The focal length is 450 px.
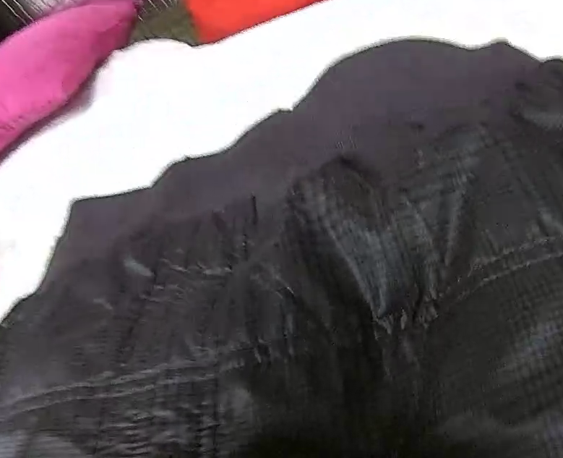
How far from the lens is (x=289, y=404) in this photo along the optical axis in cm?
12.0

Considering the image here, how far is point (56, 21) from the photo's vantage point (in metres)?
0.583

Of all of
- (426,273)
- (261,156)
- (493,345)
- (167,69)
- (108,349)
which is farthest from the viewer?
(167,69)

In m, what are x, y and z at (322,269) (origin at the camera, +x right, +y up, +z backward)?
(0.013, -0.013, -0.144)

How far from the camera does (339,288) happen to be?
0.457 feet

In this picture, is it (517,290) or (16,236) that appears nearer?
(517,290)

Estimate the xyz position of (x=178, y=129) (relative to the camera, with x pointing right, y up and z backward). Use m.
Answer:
(-0.105, 0.107, -0.452)

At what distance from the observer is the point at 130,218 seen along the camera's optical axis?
244 mm

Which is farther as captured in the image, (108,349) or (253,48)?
(253,48)

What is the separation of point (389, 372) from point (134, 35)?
842mm

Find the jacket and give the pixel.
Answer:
(476, 307)

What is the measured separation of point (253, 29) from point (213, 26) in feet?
0.349

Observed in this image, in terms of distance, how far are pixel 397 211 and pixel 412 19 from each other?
0.306 m

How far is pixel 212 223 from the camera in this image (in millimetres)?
200

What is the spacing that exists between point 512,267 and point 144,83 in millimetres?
484

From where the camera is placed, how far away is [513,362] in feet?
0.345

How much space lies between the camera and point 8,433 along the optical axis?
159mm

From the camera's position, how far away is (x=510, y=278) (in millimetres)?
123
